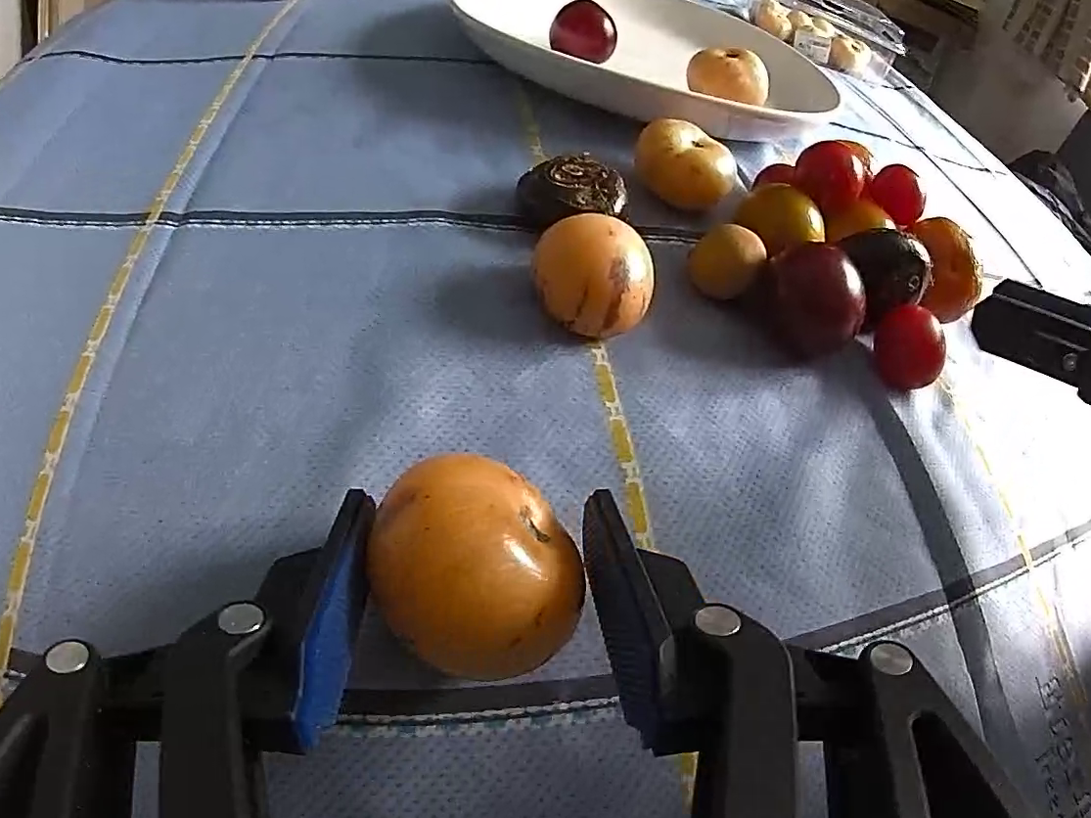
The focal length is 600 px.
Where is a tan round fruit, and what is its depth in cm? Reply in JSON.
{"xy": [589, 258], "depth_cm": 17.3}
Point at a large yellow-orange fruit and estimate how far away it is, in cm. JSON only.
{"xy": [476, 572], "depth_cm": 9.5}
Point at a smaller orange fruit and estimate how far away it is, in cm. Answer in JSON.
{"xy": [954, 294], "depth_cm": 19.8}
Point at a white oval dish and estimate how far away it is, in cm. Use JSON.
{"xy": [503, 11], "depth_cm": 36.6}
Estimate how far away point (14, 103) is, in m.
0.243
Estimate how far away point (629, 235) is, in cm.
17.8
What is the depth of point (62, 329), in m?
0.161
